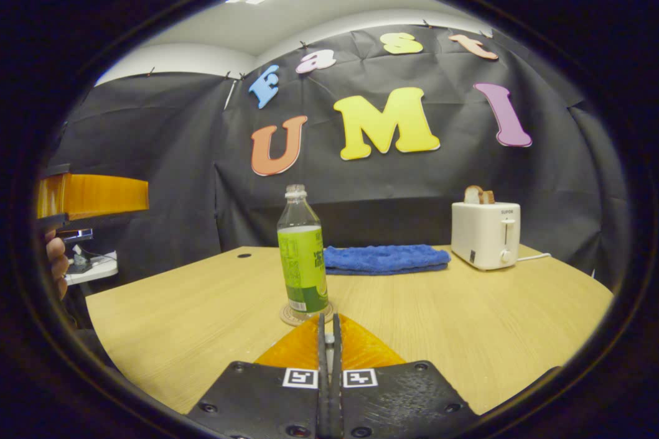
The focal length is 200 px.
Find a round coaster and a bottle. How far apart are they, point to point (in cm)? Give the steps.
Round coaster: pixel (289, 318), depth ≈ 25.6 cm
Bottle: pixel (300, 238), depth ≈ 23.6 cm
Difference in the image plane ≈ 13.4 cm
Depth difference = 25.6 - 23.6 = 2.0 cm
Distance = √(difference in the image plane² + depth difference²) = √(13.4² + 2.0²) = 13.5 cm
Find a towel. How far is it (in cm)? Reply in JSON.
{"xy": [383, 260], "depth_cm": 45.7}
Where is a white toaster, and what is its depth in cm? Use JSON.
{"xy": [485, 222], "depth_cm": 31.3}
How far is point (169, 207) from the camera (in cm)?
69.9
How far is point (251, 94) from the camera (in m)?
0.851
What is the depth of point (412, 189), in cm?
56.2
